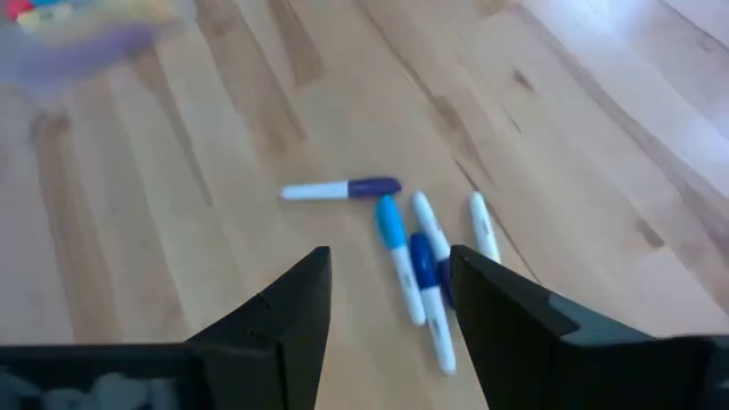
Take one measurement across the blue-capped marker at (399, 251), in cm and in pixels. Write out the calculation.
Physical span ~ 8.6 cm
Endpoints: (381, 198), (424, 322)
Span in pixels = sqrt((424 - 381)**2 + (322 - 198)**2) = 131 px
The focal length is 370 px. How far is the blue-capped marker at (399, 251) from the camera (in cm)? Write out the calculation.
Distance from the camera = focal length * physical span / span in pixels = 370 * 8.6 / 131 = 24.3 cm
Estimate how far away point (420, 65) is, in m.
0.306
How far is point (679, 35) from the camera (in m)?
0.291
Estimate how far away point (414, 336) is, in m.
0.238
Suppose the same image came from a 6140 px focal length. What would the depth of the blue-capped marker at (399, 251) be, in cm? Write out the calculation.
Distance from the camera = focal length * physical span / span in pixels = 6140 * 8.6 / 131 = 403.1 cm
